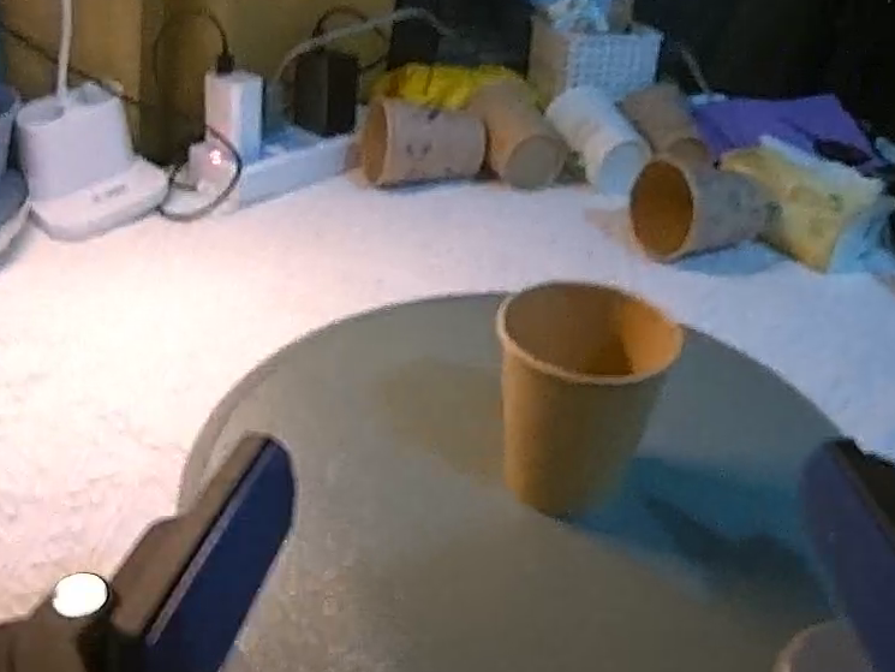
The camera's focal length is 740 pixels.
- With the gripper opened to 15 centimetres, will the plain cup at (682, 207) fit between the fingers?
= yep
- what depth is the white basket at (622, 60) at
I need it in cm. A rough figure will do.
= 65
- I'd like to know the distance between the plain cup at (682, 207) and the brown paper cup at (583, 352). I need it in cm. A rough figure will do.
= 23
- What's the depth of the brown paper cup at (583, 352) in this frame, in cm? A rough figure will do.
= 31
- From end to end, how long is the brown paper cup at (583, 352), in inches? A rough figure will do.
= 4
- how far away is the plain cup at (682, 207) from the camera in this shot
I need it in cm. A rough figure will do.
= 51
